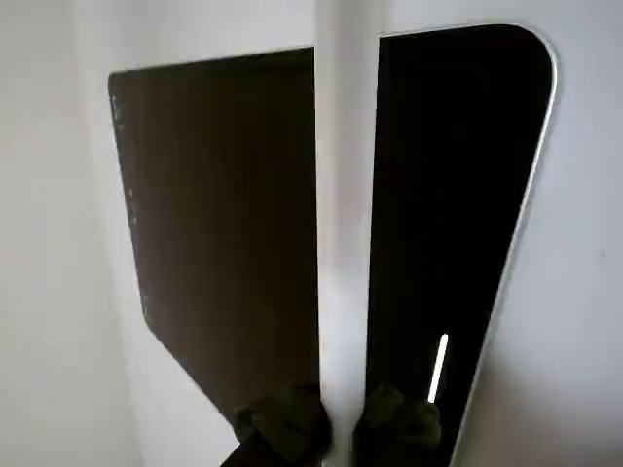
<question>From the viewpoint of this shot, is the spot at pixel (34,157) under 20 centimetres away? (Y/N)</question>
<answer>N</answer>
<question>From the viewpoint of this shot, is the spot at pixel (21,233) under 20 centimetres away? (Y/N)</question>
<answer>N</answer>
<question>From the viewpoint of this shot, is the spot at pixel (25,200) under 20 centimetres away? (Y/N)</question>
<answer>N</answer>
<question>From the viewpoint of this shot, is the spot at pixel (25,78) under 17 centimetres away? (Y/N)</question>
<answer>N</answer>
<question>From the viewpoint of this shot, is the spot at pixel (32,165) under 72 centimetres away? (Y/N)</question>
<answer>Y</answer>
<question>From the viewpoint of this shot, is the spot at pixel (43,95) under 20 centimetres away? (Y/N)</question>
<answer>N</answer>
